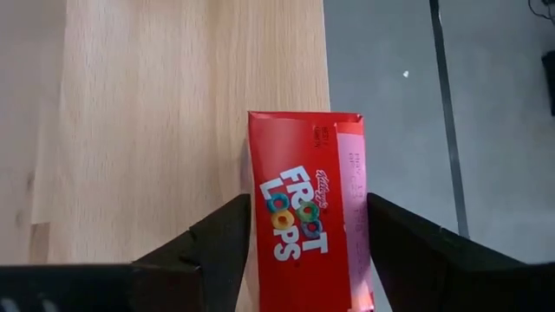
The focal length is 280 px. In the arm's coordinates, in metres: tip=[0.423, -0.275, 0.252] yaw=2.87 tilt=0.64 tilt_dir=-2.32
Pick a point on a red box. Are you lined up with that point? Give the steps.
Red box: at (295, 217)
Going straight down, the gripper lands at: (310, 204)
Error right in the picture: about -0.011 m
Error up in the picture: about -0.004 m
Picture right, in the arm's axes = (cos(yaw), sin(yaw)) = (cos(2.87), sin(2.87)) = (-0.963, 0.268)
Picture up, in the arm's axes = (-sin(yaw), cos(yaw)) = (-0.268, -0.963)
Move = error right * picture right + error up * picture up = -0.011 * (-0.963, 0.268) + (-0.004) * (-0.268, -0.963) = (0.012, 0.001) m
Goal = tip + move = (0.423, -0.275) + (0.012, 0.001) = (0.435, -0.274) m
Distance to move = sqrt(0.012^2 + 0.001^2) = 0.012 m
Lined up (within 0.02 m)? 0.012 < 0.02, so yes
